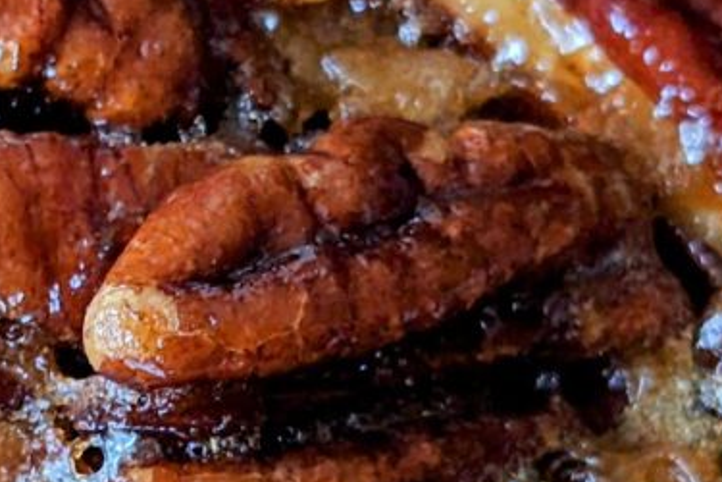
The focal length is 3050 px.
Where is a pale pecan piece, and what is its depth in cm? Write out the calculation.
Position in the image: (349, 247)
Endpoints: (89, 322), (620, 168)
Size in the image = √((620 - 89)² + (322 - 168)²) = 553 px
Real size ≈ 2.8 cm
Depth = focal length × real size / size in the image = 3050 × 2.8 / 553 = 15.4 cm
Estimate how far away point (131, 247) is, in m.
0.155
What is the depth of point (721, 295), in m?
0.164
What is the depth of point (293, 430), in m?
0.159
